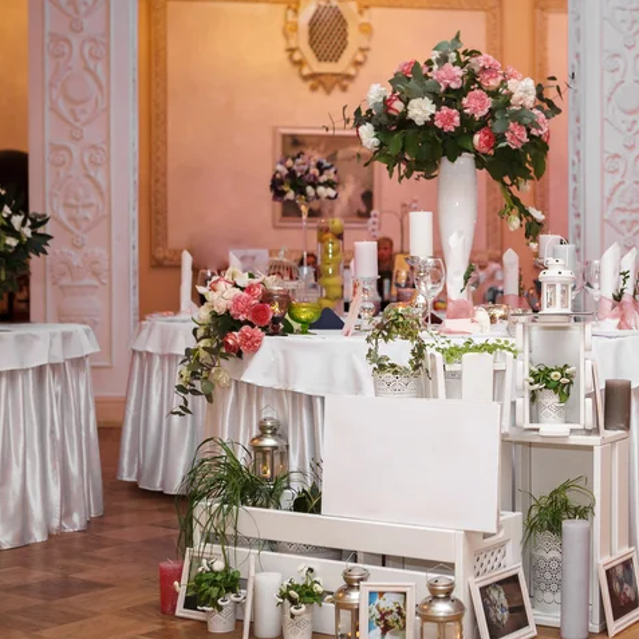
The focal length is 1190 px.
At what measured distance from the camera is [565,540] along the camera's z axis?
10.8 ft

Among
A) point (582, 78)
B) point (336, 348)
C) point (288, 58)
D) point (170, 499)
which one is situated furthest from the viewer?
point (288, 58)

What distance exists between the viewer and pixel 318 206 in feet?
35.9

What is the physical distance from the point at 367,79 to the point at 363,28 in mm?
470

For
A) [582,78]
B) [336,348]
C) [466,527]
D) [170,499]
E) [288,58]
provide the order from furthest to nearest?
[288,58] > [582,78] > [170,499] > [336,348] > [466,527]

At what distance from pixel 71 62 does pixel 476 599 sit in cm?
598

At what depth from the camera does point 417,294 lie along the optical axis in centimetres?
389

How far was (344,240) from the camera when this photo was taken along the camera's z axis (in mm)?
11088

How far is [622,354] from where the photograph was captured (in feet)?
12.5

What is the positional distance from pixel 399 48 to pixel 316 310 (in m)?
7.52

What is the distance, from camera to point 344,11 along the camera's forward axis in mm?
11116

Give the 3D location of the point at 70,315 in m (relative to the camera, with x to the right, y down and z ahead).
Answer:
(-1.70, -0.03, 8.14)

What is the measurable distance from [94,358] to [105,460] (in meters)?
1.54

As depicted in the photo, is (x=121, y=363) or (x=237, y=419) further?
(x=121, y=363)

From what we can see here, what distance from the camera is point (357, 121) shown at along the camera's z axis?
4225 mm

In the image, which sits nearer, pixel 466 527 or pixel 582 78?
pixel 466 527

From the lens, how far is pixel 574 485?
3.46m

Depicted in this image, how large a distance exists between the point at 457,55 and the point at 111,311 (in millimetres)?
4535

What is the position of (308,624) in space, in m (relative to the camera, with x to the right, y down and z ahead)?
(-0.03, 0.84, 3.28)

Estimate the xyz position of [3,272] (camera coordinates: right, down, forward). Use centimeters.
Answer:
(-127, -19, 480)

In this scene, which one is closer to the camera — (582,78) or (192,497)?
(192,497)

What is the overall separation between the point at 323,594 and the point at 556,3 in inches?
358

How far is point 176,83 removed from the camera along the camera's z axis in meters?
10.9
